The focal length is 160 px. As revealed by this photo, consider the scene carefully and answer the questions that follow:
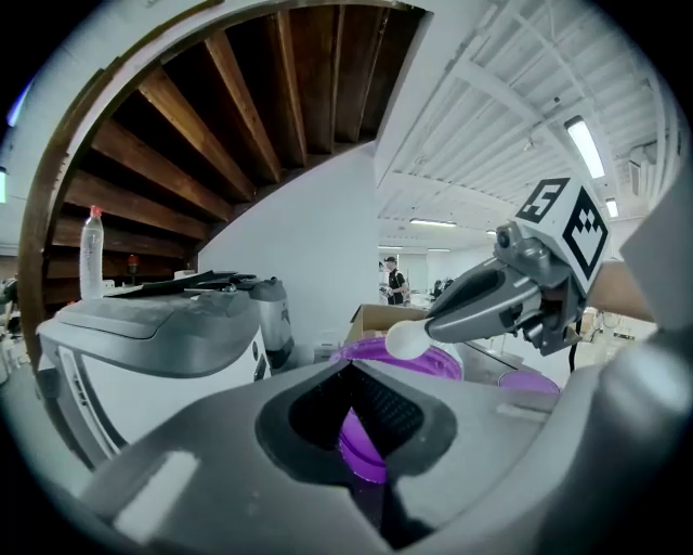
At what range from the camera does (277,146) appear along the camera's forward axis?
3.119 feet

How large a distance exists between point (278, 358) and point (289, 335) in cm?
24.9

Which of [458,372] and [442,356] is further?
[442,356]

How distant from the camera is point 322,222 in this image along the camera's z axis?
4.440 ft

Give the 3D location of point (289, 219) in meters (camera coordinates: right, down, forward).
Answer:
(-0.498, -0.504, 1.298)

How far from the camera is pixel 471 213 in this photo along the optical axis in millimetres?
2994

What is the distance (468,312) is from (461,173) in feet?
9.059

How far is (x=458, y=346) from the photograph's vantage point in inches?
20.45

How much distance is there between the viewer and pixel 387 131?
1.087 meters

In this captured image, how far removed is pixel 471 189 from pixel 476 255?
10.947ft

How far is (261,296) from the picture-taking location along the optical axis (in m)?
0.820

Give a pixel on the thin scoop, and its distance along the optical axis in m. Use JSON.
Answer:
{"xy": [406, 338], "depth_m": 0.155}

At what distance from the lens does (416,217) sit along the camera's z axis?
3.535 meters

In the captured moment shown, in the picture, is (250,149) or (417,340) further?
(250,149)

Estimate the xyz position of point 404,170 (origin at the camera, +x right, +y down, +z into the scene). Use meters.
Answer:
(0.775, -1.500, 1.963)

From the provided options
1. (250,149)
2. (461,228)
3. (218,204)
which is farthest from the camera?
(461,228)

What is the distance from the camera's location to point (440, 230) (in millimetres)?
3889

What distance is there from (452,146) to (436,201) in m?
1.433
